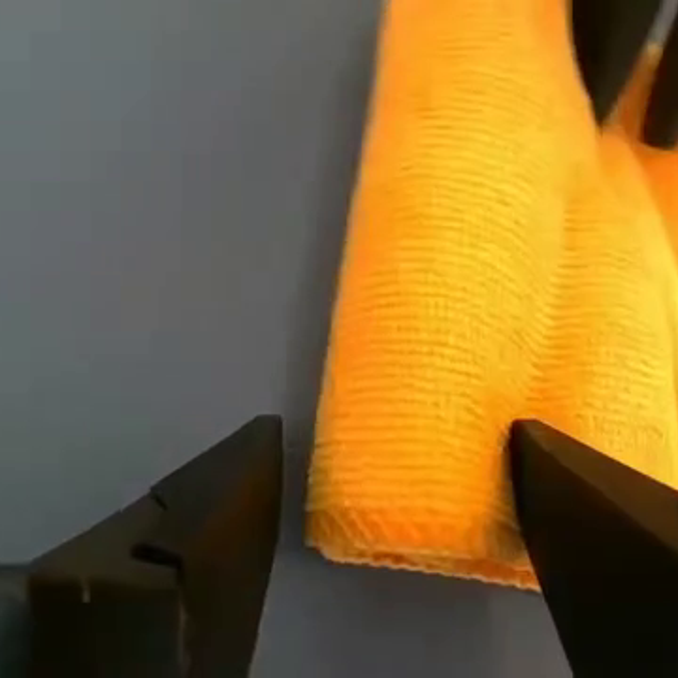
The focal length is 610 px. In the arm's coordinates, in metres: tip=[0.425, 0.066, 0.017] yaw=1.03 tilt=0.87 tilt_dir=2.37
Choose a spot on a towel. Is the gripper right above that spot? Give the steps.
Towel: pixel (483, 339)
Where the gripper would land: (392, 445)
Gap right in the picture ≈ 0.012 m
Gap up in the picture ≈ 0.015 m
Picture right, in the arm's axes = (cos(yaw), sin(yaw)) = (cos(1.03), sin(1.03)) = (0.515, 0.857)
Picture up, in the arm's axes = (-sin(yaw), cos(yaw)) = (-0.857, 0.515)
Move = gap right × picture right + gap up × picture up = 0.012 × (0.515, 0.857) + 0.015 × (-0.857, 0.515) = (-0.007, 0.018) m
Goal = tip + move = (0.425, 0.066) + (-0.007, 0.018) = (0.418, 0.084) m
Distance to move = √((-0.007)² + 0.018²) = 0.019 m
Lined up (within 0.02 m)? 0.019 < 0.02, so yes
